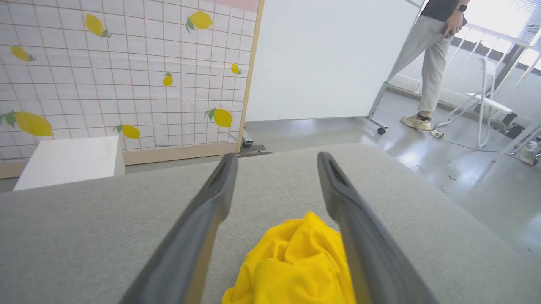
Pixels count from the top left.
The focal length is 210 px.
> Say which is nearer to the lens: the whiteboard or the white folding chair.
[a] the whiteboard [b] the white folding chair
[a]
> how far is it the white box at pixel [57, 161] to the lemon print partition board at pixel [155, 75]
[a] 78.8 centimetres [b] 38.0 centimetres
[b]
